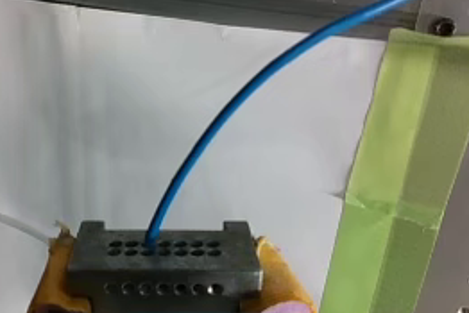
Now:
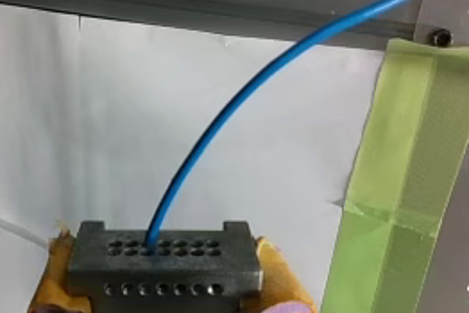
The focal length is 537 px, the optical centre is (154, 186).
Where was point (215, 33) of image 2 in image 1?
[215, 23]
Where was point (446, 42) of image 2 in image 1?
[449, 31]
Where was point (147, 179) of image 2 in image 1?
[147, 172]
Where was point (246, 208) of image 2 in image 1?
[247, 203]
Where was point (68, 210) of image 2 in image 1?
[68, 206]
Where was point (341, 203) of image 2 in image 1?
[342, 195]
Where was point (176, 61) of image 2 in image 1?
[176, 52]
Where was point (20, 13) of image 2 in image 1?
[18, 4]
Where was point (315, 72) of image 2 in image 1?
[317, 63]
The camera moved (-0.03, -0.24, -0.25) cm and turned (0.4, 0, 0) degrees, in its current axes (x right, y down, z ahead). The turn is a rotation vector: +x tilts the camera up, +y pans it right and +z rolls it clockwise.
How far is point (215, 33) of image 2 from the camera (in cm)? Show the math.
In image 1: (215, 23)
Lens distortion: small
Without the rotation = (215, 23) rotated by (-0.4, 0, 0) degrees = (215, 27)
Shift in y = 27 - 33 = -6 px, too small to triangulate
Depth ~ 32.0 cm
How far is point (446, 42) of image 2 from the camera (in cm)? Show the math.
In image 1: (449, 31)
Lens distortion: small
Without the rotation = (449, 31) rotated by (-0.4, 0, 0) degrees = (448, 35)
Shift in y = 35 - 42 = -7 px, too small to triangulate
Depth ~ 26.6 cm
